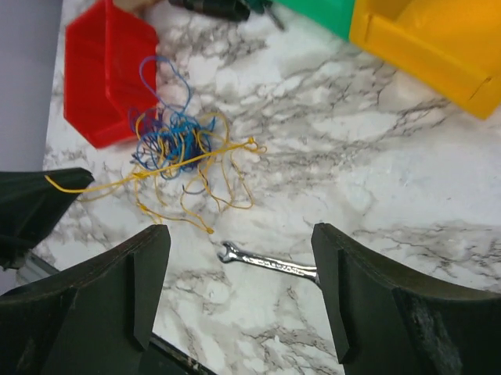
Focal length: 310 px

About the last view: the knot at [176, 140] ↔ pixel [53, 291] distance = 291 millimeters
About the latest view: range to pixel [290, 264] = 303 millimeters
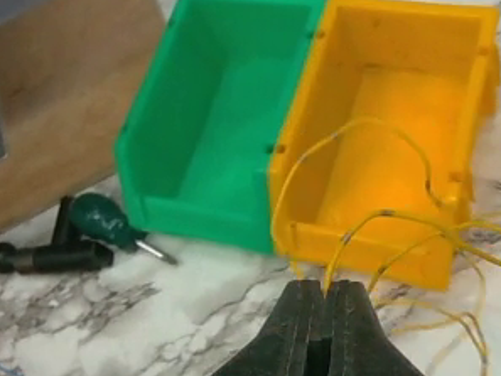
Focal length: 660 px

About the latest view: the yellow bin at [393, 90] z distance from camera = 501 millimeters
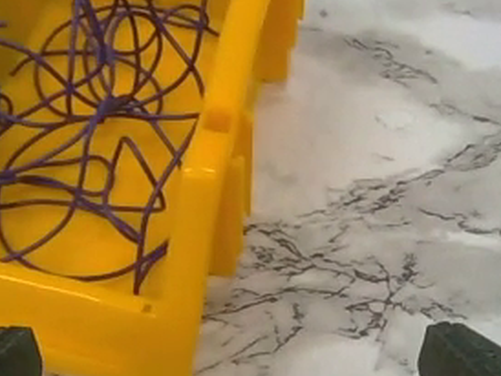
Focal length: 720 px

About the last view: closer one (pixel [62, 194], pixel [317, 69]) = pixel [62, 194]
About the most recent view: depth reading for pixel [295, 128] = 279 millimeters
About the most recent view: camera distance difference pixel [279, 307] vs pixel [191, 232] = 55 millimeters
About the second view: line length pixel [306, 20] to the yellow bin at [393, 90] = 84 millimeters
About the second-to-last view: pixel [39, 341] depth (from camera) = 535 millimeters
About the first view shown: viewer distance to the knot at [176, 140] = 346 millimeters
